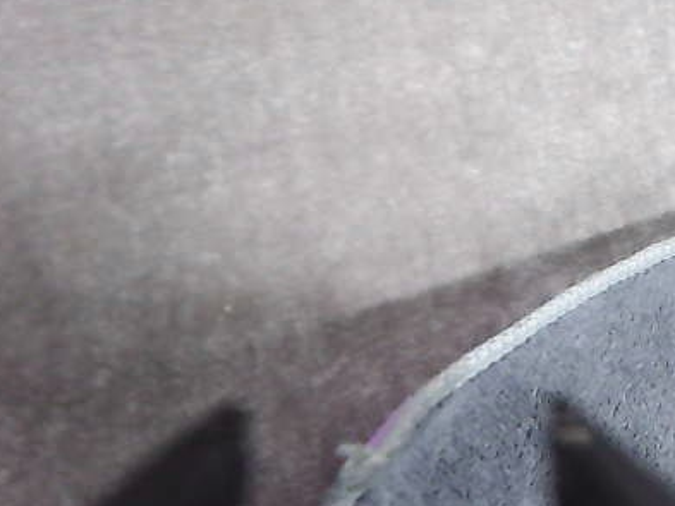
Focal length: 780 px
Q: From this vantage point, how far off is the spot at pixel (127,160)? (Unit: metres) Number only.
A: 0.133
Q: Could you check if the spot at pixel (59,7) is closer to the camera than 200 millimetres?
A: yes
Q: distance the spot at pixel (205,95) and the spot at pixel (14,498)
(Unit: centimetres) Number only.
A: 7.2
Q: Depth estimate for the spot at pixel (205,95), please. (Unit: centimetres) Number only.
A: 14.1
